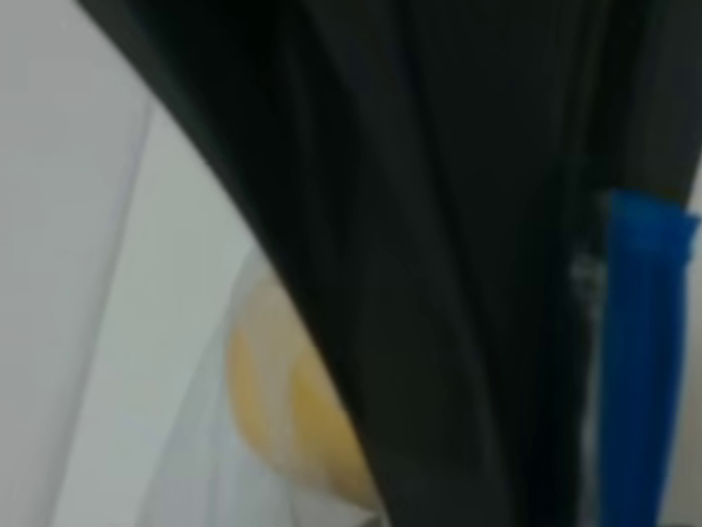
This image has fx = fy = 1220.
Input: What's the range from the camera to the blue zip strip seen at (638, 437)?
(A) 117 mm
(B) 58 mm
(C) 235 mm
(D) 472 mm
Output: A
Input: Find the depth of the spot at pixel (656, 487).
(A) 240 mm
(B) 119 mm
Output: B
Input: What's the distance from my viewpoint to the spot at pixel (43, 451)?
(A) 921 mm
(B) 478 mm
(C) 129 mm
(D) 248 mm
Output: B
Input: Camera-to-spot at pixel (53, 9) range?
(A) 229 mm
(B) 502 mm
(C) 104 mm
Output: B
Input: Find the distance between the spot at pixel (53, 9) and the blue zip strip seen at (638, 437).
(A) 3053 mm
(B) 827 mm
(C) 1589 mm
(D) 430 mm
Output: D
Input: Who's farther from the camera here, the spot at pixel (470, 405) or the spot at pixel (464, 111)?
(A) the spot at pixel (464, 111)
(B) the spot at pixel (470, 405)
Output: B
